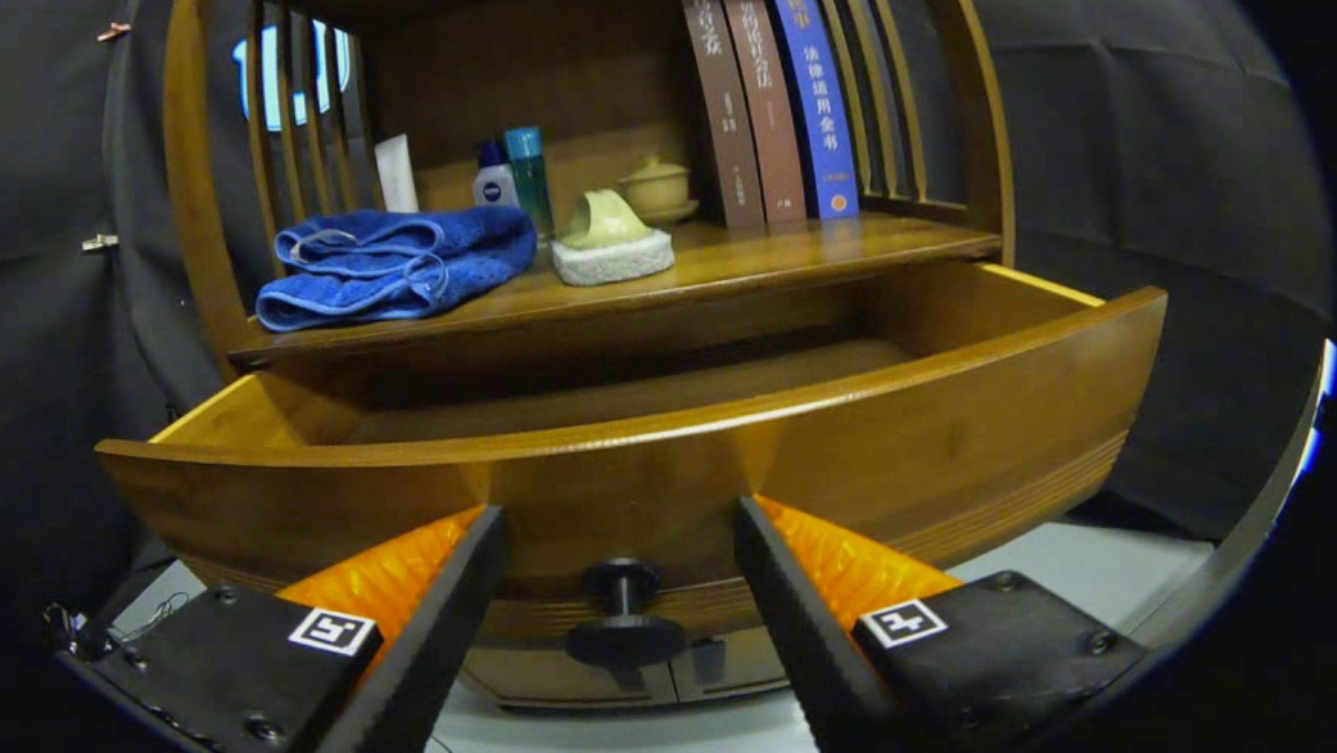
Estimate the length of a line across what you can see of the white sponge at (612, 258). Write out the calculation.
True span ≈ 7.3 cm
Endpoints: (553, 264), (671, 253)
Span in the image = √((671 - 553)² + (264 - 253)²) = 119 px
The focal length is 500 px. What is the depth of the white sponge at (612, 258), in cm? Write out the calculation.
Depth = focal length · true span / span in the image = 500 · 7.3 / 119 = 30.7 cm
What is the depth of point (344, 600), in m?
0.079
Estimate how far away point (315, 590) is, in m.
0.080
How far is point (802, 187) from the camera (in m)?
0.418
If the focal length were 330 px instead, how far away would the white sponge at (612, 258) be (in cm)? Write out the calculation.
Depth = focal length · true span / span in the image = 330 · 7.3 / 119 = 20.2 cm
